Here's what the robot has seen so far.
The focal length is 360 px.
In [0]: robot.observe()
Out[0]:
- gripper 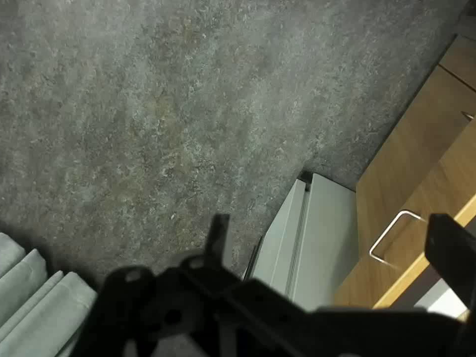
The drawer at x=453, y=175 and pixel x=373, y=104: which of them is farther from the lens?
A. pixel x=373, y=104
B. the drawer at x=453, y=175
A.

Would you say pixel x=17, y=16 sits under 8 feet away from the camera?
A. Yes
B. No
A.

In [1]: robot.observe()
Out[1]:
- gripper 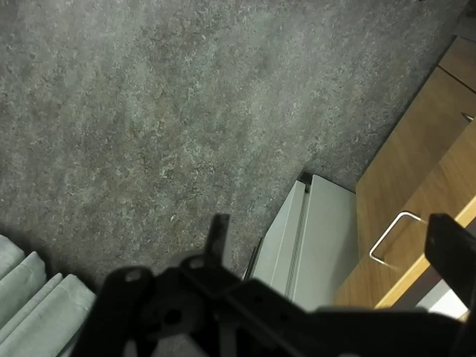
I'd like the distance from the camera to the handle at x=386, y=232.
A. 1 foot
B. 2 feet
B.

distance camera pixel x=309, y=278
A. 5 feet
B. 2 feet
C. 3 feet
C.

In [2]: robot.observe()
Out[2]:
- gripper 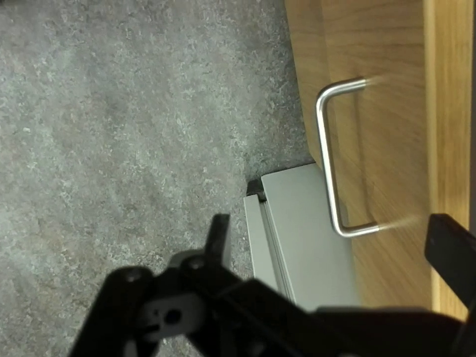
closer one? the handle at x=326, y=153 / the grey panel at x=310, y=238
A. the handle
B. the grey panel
A.

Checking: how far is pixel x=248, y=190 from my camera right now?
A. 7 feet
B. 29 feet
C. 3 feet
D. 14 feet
C.

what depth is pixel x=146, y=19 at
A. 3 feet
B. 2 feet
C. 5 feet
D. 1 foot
A.

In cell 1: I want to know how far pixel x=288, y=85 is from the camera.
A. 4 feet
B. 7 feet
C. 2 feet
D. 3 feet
A.

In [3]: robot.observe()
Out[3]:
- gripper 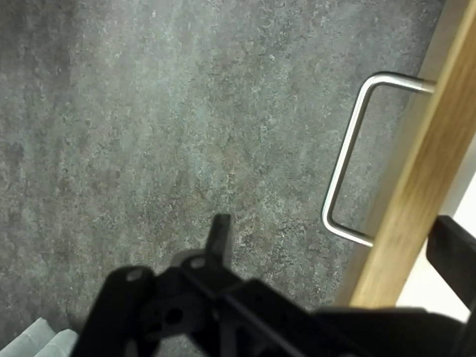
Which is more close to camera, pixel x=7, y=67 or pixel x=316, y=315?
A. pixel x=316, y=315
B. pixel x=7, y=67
A.

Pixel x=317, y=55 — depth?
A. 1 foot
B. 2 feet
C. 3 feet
C.

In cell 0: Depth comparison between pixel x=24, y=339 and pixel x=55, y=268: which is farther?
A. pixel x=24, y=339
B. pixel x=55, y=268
B.

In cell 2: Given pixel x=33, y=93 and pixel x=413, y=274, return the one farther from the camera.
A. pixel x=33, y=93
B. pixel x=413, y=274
A.

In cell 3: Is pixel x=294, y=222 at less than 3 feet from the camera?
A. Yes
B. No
B.

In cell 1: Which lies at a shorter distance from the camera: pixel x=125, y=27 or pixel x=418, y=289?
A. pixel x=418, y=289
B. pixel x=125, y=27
A.

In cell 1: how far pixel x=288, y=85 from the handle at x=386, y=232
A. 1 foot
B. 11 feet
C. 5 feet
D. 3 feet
D.

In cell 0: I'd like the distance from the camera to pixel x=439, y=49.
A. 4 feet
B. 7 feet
A.

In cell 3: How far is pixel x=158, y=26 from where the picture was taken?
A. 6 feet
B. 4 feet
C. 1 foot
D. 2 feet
B.

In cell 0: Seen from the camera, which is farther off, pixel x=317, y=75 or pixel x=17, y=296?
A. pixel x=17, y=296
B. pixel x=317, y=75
A.

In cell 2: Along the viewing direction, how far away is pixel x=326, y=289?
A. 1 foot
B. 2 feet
B.

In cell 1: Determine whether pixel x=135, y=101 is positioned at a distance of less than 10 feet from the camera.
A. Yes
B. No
A.

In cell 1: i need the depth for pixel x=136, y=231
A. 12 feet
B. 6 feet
B.

